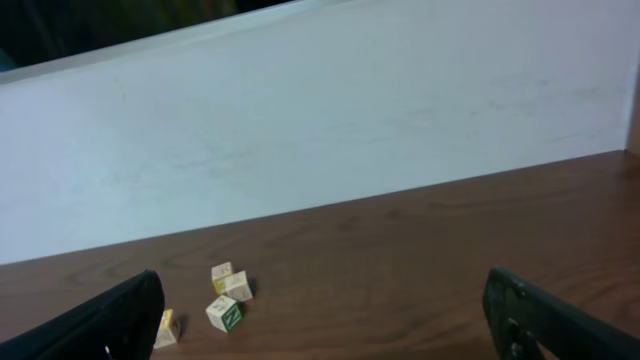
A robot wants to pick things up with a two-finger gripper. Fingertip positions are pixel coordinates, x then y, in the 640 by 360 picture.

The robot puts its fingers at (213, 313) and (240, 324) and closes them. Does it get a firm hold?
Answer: Yes

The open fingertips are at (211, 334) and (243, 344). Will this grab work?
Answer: No

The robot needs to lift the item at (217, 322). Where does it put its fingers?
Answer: [[216, 338], [246, 306]]

